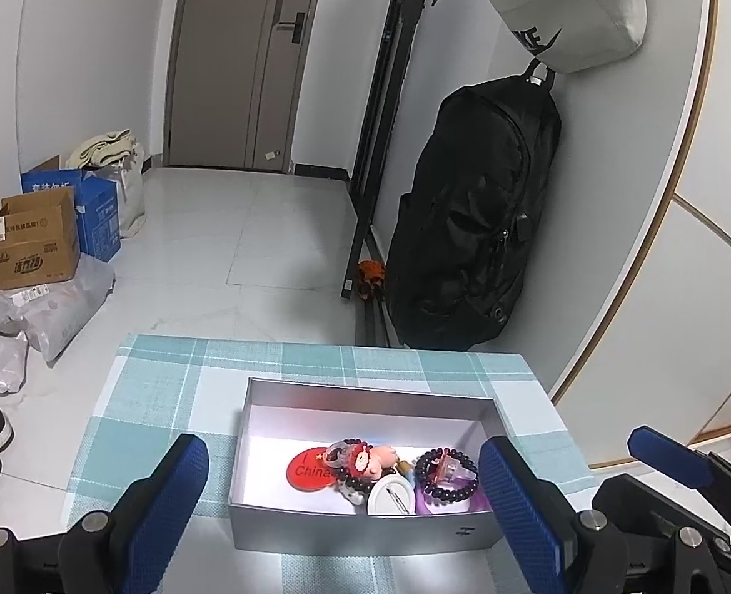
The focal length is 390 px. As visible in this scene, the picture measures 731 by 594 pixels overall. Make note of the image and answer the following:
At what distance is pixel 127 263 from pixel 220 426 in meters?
1.191

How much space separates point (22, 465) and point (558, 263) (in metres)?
1.048

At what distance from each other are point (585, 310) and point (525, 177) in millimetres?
186

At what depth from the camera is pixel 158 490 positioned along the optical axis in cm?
7.2

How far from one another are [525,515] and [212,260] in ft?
4.550

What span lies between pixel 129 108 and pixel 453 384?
7.099 feet

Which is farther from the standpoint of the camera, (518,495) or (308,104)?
(308,104)

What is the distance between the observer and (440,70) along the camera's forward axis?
3.169ft

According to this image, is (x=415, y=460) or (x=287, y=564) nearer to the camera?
(x=287, y=564)

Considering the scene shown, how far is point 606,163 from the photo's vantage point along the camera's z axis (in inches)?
15.96

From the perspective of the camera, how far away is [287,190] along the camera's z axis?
2111 millimetres

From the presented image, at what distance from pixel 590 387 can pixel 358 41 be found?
228.5 centimetres

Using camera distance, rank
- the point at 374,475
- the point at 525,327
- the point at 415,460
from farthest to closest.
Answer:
the point at 525,327 > the point at 415,460 > the point at 374,475

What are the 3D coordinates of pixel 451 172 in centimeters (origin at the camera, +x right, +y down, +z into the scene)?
(12.3, -17.8, 52.0)

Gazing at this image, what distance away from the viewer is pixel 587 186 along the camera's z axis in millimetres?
443

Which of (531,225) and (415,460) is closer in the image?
(415,460)

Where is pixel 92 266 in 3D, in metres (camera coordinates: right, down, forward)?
(-0.820, -0.118, 0.954)

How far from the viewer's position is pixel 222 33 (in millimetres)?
1827

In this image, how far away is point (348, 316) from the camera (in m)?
1.200

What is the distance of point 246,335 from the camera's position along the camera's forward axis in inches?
40.05

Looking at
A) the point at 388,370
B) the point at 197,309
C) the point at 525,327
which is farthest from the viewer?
the point at 197,309

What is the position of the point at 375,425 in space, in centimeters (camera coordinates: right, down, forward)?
(0.8, 9.4, 27.4)

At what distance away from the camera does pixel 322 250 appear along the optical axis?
1547 millimetres
